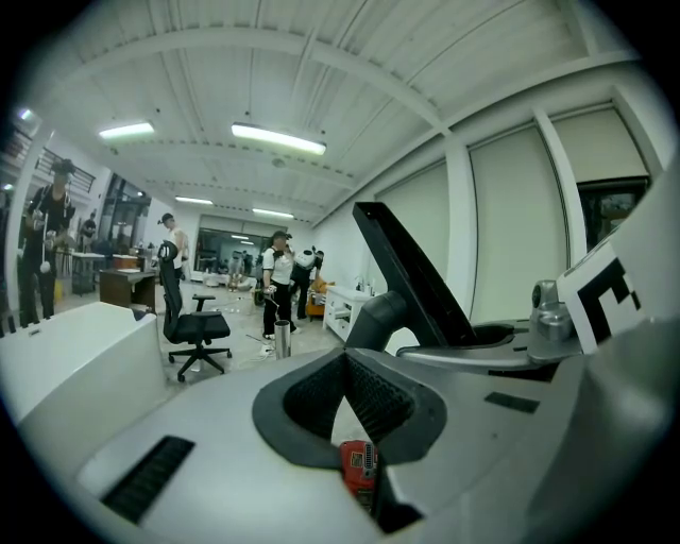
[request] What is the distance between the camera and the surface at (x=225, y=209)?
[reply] 448 centimeters
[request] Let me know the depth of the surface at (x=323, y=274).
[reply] 442 centimeters
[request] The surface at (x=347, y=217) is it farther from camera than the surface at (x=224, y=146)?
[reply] yep
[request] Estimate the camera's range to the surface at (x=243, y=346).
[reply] 166 centimeters
